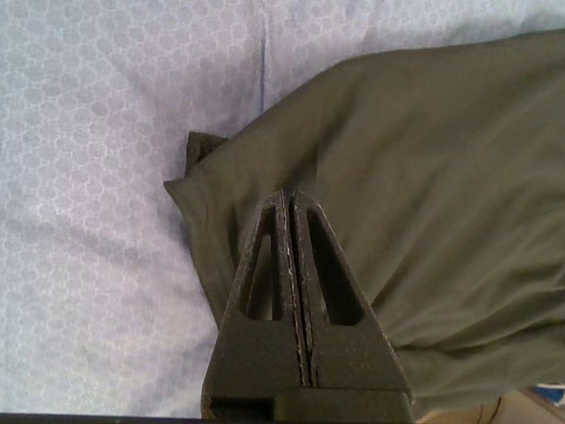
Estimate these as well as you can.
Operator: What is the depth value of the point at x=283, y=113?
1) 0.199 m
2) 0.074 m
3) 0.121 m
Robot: 1)
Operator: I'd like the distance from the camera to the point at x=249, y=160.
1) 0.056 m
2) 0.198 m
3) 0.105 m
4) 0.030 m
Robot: 2)
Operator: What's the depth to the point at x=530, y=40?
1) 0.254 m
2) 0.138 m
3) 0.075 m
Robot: 1)
